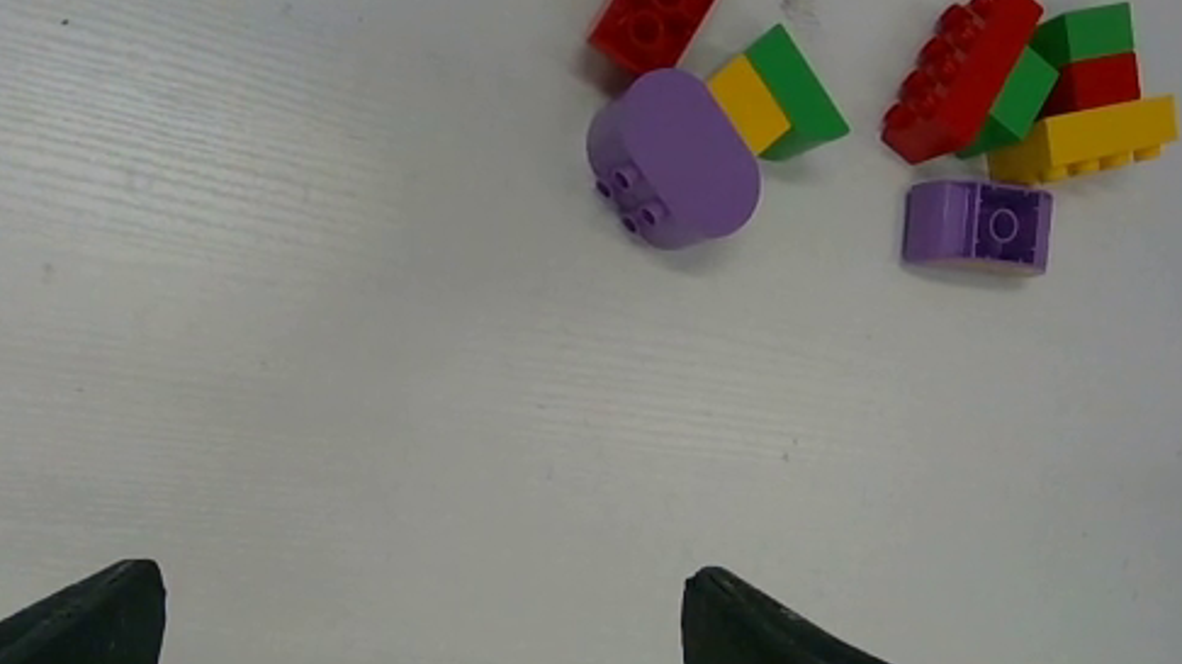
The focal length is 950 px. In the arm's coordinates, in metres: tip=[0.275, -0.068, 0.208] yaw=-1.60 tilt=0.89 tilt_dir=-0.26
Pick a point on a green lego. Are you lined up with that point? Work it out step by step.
Green lego: at (777, 54)
Where the gripper would land if lowered vertically: (289, 510)
Error right in the image ≈ 0.165 m
Error up in the image ≈ 0.162 m
Image right, in the arm's axes = (cos(yaw), sin(yaw)) = (cos(-1.60), sin(-1.60)) = (-0.029, -1.000)
Image up, in the arm's axes = (-sin(yaw), cos(yaw)) = (1.000, -0.029)
Move = error right × image right + error up × image up = 0.165 × (-0.029, -1.000) + 0.162 × (1.000, -0.029) = (0.157, -0.170) m
New position = tip + move = (0.275, -0.068) + (0.157, -0.170) = (0.432, -0.238) m
Distance to move = √(0.157² + (-0.170)²) = 0.231 m
Lined up (within 0.02 m)? 0.231 ≥ 0.02, so no
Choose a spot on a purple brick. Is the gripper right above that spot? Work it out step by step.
Purple brick: at (672, 164)
Where the gripper would land if lowered vertically: (289, 510)
Error right in the image ≈ 0.126 m
Error up in the image ≈ 0.121 m
Image right, in the arm's axes = (cos(yaw), sin(yaw)) = (cos(-1.60), sin(-1.60)) = (-0.029, -1.000)
Image up, in the arm's axes = (-sin(yaw), cos(yaw)) = (1.000, -0.029)
Move = error right × image right + error up × image up = 0.126 × (-0.029, -1.000) + 0.121 × (1.000, -0.029) = (0.117, -0.130) m
New position = tip + move = (0.275, -0.068) + (0.117, -0.130) = (0.392, -0.198) m
Distance to move = √(0.117² + (-0.130)²) = 0.175 m
Lined up (within 0.02 m)? 0.175 ≥ 0.02, so no
